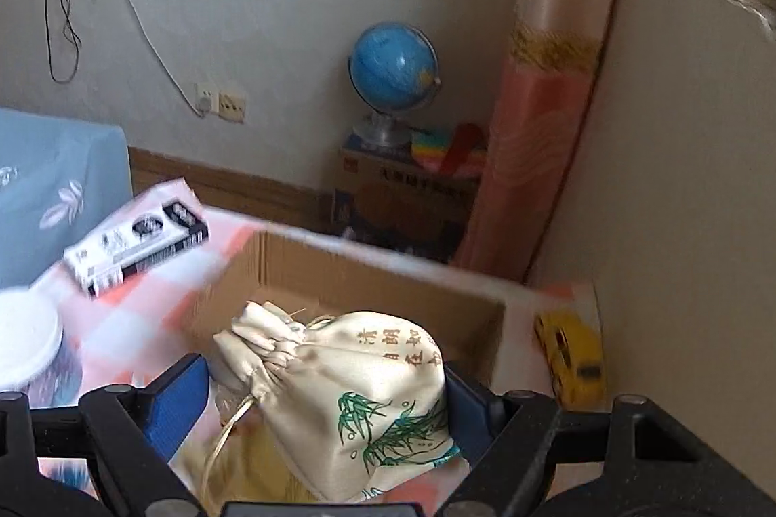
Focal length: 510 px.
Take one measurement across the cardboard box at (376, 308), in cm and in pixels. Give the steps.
Physical span ≈ 24.5 cm
Endpoints: (204, 290), (502, 322)
Span in the image = √((502 − 204)² + (322 − 290)²) = 300 px
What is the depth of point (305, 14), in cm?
121.0
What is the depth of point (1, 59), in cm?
160.2
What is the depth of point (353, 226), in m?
1.250
